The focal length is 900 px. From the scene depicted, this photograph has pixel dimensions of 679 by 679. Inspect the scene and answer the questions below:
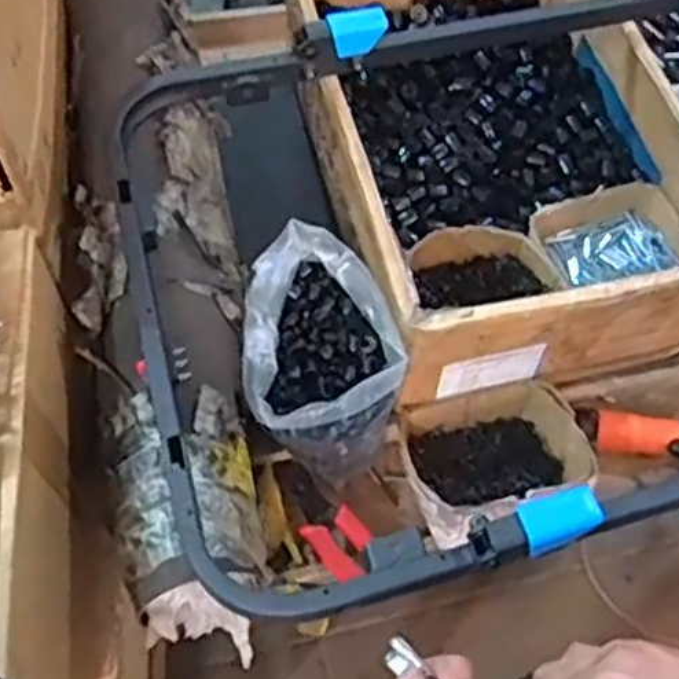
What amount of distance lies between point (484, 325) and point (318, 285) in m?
0.162

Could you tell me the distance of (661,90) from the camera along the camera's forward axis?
0.887 meters

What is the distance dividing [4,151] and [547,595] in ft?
3.870

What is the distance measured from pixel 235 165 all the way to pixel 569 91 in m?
0.405

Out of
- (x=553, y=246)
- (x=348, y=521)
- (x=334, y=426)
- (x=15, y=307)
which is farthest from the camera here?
(x=553, y=246)

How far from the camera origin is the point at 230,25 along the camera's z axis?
114.1 cm

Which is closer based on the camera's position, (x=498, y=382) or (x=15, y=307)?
(x=15, y=307)

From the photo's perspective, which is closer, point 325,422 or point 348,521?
point 325,422

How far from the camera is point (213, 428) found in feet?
2.287

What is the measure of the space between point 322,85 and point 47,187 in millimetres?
286

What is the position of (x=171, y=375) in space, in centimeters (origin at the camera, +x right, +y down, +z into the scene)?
(-12.3, 2.5, 67.4)

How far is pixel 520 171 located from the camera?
3.314 ft

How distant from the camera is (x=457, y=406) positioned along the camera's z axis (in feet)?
2.939

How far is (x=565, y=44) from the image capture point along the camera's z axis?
1.076 meters

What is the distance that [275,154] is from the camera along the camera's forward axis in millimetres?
1056

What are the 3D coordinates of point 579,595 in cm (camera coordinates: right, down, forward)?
(39.6, 41.6, 150.0)

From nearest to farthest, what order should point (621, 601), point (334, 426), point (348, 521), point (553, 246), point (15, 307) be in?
point (15, 307)
point (334, 426)
point (348, 521)
point (553, 246)
point (621, 601)

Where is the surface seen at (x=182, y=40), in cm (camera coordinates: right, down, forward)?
(-15.8, -30.4, 89.1)

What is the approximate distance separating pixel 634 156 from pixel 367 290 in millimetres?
390

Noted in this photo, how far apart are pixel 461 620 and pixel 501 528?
3.218 ft

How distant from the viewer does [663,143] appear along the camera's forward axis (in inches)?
35.91

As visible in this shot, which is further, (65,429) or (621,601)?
(621,601)

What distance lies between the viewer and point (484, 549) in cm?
59.3
